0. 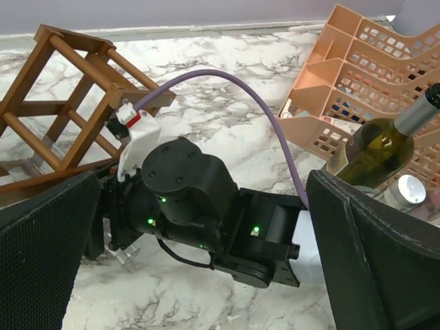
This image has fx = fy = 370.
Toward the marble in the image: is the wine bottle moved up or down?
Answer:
down
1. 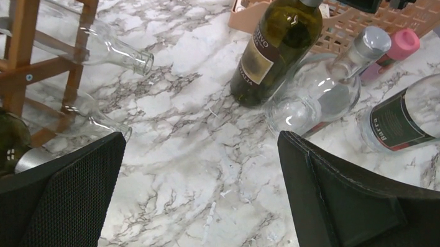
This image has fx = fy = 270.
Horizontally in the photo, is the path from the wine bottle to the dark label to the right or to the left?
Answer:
right
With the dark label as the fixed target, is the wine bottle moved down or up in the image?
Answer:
down
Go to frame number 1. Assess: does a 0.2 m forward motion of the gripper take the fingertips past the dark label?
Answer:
yes
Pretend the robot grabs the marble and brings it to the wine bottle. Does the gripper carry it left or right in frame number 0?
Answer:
right
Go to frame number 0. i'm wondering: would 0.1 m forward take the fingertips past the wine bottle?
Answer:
no
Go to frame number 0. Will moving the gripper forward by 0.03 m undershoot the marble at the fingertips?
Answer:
yes
